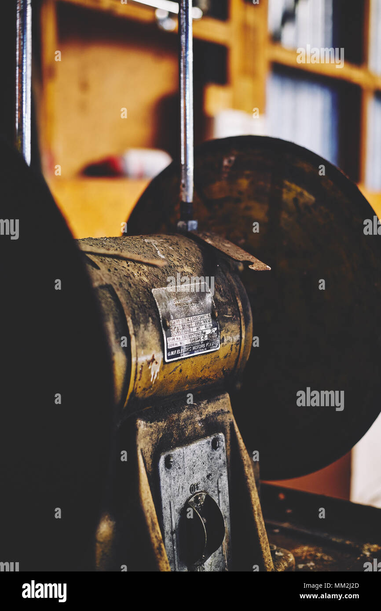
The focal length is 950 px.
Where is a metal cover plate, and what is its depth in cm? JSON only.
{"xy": [183, 487], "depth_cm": 94.9}
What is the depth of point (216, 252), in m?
1.04
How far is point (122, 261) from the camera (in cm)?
93.9
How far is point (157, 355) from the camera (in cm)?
91.4
